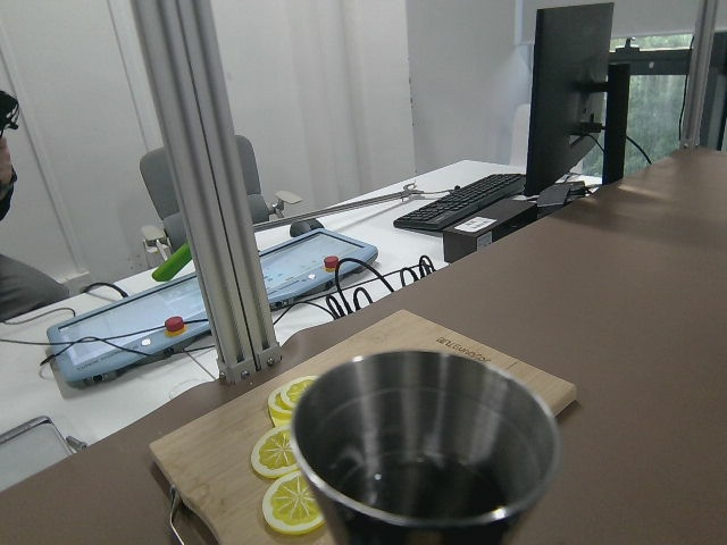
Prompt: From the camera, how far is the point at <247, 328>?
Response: About 0.576 meters from the camera.

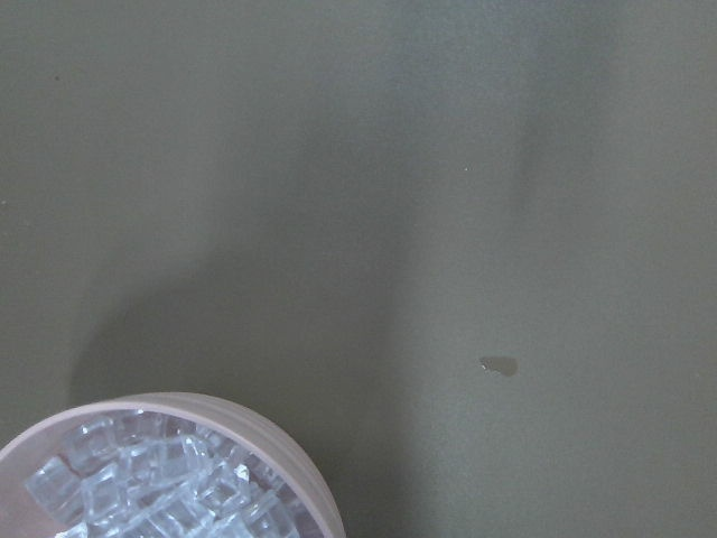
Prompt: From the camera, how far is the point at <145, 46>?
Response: About 0.319 meters from the camera.

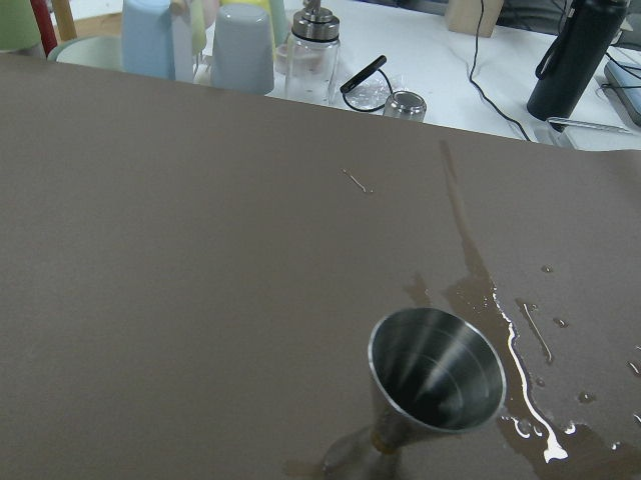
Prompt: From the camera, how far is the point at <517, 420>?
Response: About 0.272 meters from the camera.

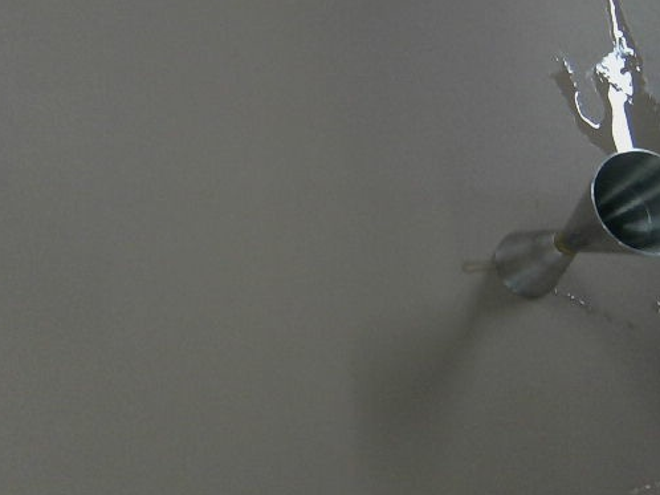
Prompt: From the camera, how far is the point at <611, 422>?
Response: About 0.344 meters from the camera.

